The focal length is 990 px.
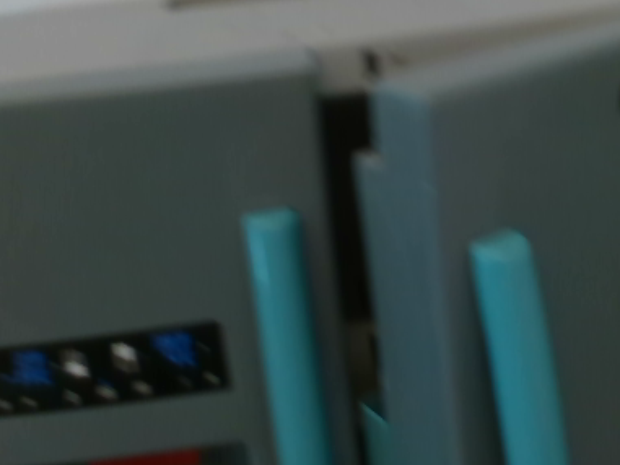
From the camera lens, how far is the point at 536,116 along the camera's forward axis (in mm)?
297

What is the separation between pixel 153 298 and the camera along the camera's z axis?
342 millimetres

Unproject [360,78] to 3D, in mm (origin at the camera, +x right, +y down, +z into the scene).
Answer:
(18, -54, 345)

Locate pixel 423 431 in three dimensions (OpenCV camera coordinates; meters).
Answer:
(0.037, 0.065, 0.326)

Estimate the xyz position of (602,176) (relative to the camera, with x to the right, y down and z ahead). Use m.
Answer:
(0.095, -0.018, 0.318)

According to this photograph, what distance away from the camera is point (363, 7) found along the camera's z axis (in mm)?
422

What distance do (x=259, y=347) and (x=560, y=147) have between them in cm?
12.6

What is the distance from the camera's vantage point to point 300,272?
0.338m

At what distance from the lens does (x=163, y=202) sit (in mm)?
331

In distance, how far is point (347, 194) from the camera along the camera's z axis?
13.45 inches

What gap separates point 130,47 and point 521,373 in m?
0.187

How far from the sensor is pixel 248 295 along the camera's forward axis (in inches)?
13.57

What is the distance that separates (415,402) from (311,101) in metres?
0.104

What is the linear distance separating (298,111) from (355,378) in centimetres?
10.6

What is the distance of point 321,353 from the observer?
14.00 inches

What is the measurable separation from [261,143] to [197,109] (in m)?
0.023

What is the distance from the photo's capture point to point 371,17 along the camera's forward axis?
0.390 meters
